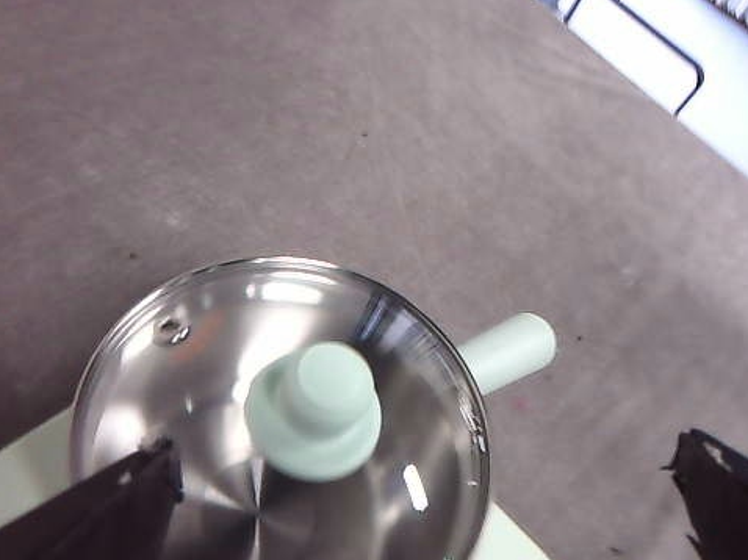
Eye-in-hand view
**Robot, how far are your fingertips from the lid at <285, 449> (inches)?**
Around 5.2 in to the lid at <285, 449>.

